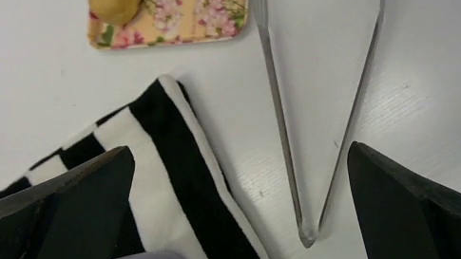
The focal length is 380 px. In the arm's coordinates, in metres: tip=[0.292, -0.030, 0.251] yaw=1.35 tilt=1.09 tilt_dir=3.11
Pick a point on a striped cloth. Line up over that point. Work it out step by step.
Striped cloth: pixel (184, 212)
Spot straight below the gripper: (330, 164)
Gap right in the image ~ -0.151 m
Gap up in the image ~ -0.047 m
Image right, in the arm's axes = (cos(yaw), sin(yaw)) = (cos(1.35), sin(1.35)) = (0.219, 0.976)
Image up, in the arm's axes = (-sin(yaw), cos(yaw)) = (-0.976, 0.219)
Move = gap right * image right + gap up * image up = -0.151 * (0.219, 0.976) + (-0.047) * (-0.976, 0.219) = (0.013, -0.158) m
Target = tip + move = (0.292, -0.030) + (0.013, -0.158) = (0.305, -0.188) m
Distance to move = sqrt(0.013**2 + (-0.158)**2) = 0.159 m
Lined up already (within 0.02 m)? 0.159 >= 0.02, so no
